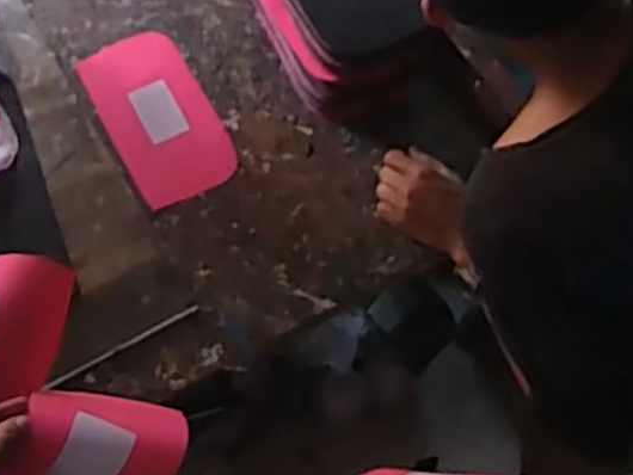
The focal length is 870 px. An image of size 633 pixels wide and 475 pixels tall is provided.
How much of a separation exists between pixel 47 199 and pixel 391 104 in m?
0.43

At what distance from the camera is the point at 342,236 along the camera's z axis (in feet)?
3.37

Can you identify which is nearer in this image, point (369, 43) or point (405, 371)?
point (369, 43)

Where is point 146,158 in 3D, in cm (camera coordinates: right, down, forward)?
(-20.5, -9.6, 103.6)

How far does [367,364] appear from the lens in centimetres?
134.2

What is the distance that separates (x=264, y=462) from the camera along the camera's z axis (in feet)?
4.54

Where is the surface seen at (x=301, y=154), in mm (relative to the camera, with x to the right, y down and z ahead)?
(-19, -101, 1066)

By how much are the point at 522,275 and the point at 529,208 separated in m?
0.07

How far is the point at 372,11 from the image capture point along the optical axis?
1.00 meters

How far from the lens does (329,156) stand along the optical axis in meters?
1.07

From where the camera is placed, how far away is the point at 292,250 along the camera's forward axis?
1014 millimetres

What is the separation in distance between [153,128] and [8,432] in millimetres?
548

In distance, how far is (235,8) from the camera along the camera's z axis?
1138 mm

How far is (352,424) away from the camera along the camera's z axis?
4.432 feet

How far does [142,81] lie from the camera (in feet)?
3.54

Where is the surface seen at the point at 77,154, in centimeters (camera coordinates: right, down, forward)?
(-28.7, -10.0, 102.4)

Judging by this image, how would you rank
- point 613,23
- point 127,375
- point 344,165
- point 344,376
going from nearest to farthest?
point 613,23
point 127,375
point 344,165
point 344,376

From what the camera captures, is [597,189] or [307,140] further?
[307,140]

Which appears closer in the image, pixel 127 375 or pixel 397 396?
pixel 127 375

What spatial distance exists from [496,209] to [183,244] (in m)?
0.35

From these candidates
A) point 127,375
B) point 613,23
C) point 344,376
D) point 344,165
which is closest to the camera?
point 613,23

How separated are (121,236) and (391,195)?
314mm

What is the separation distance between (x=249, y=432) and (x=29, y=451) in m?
0.80
